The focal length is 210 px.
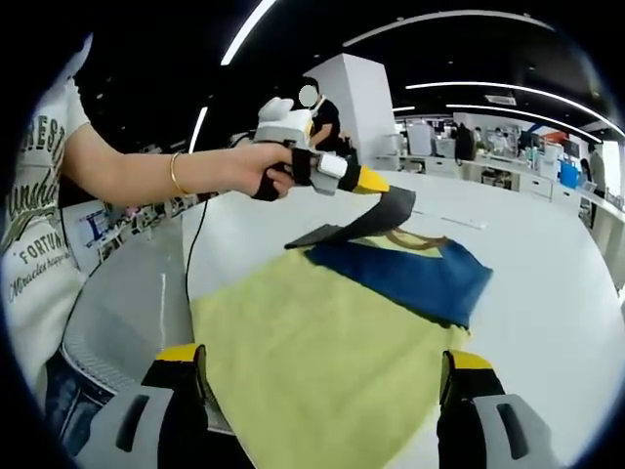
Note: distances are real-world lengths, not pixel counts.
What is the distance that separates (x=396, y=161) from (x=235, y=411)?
3.057 m

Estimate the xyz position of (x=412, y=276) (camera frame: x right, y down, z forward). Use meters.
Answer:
(0.135, 0.033, 0.285)

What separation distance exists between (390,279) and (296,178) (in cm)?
19.0

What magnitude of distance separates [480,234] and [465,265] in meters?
0.151

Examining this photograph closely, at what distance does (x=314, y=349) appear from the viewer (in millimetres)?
210

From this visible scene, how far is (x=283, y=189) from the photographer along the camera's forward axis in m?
0.238

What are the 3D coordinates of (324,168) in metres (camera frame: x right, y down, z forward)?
(0.004, -0.092, 0.211)

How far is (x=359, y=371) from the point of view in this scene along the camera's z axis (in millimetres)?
176

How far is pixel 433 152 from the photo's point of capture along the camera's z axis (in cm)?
204.7

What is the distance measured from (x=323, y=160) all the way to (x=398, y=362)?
223mm

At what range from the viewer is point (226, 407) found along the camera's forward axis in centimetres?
15.0

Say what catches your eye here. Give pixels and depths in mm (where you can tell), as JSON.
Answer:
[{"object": "black sleeve", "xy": [366, 223]}, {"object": "brown collar", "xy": [405, 237], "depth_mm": 390}, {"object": "white table", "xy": [547, 293]}]

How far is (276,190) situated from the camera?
23.6cm

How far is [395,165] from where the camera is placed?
8.649ft

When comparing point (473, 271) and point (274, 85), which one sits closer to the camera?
point (473, 271)

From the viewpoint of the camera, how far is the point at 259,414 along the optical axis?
0.145 metres

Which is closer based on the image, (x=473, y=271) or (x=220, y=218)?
(x=473, y=271)

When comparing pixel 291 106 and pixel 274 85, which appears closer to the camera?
pixel 291 106
